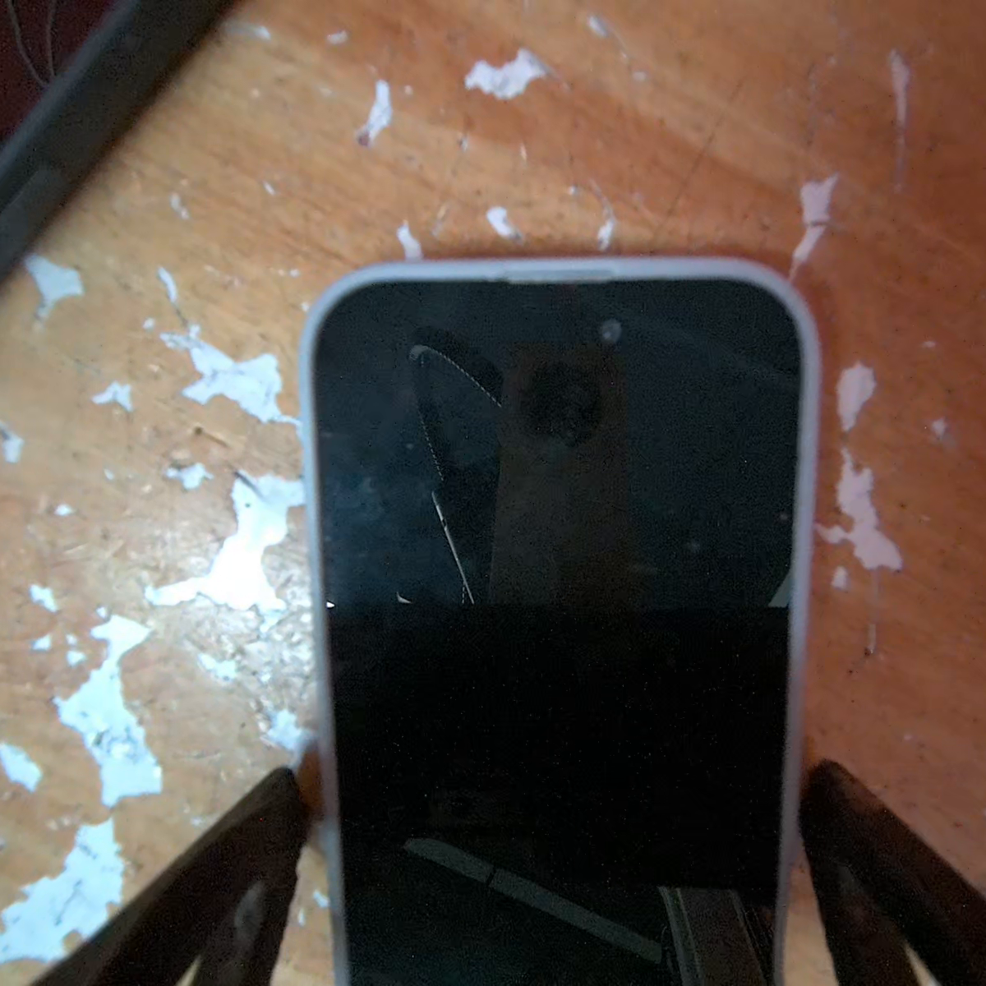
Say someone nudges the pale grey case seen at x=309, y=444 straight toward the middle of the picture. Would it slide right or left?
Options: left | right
right
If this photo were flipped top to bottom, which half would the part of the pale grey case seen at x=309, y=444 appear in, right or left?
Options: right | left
left
